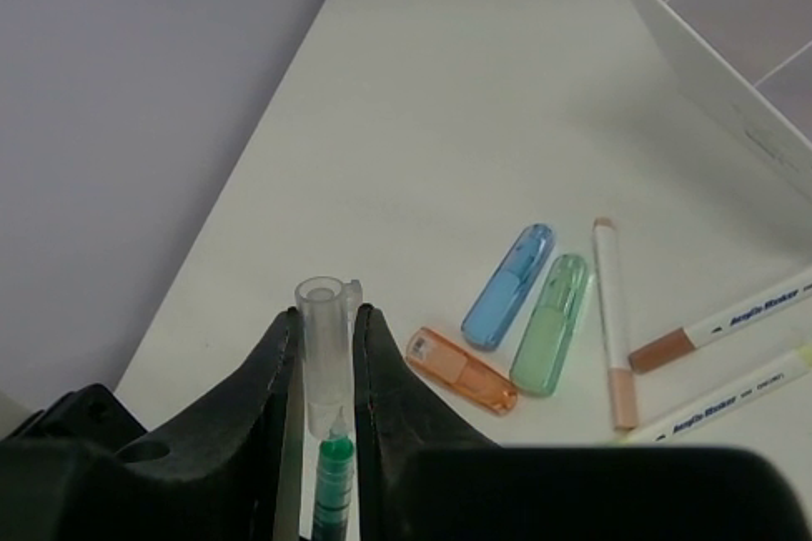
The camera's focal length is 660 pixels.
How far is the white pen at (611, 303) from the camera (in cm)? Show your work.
True size ~ 12.3 cm
Endpoints: (601, 218), (626, 430)
Apparent size = sqrt((626 - 601)**2 + (430 - 218)**2) = 213 px
Depth = focal length * true size / apparent size = 660 * 12.3 / 213 = 38.1 cm
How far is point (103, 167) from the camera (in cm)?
63.8
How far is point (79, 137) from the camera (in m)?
0.616
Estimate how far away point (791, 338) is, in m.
0.307
